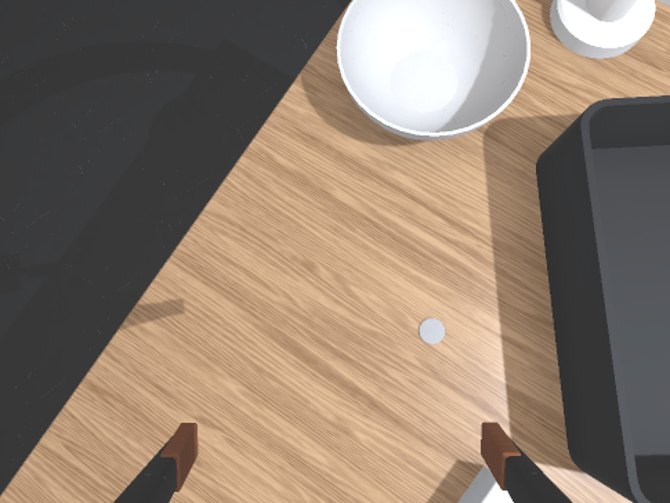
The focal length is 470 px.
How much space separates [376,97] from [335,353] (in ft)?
0.79

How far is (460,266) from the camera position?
0.42 metres

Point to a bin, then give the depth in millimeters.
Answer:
(669, 297), 403 millimeters

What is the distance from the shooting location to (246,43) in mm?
1511

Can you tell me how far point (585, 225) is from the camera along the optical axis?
344 millimetres

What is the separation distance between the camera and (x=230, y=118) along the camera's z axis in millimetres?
1468

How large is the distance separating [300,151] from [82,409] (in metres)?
0.31

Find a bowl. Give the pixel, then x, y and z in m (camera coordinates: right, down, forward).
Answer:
(433, 50), at (0.096, -0.197, 0.454)

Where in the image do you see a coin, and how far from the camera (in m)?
(431,330), 0.410 m

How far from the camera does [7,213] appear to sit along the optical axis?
1453 mm

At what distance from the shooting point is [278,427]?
40.5 cm

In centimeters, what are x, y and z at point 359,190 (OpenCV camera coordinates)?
(2.4, -5.8, 43.8)

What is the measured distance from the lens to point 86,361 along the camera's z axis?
4.463 feet

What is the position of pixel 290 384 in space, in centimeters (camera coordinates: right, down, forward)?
(-3.9, 11.7, 41.1)

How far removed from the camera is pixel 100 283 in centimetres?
139.8
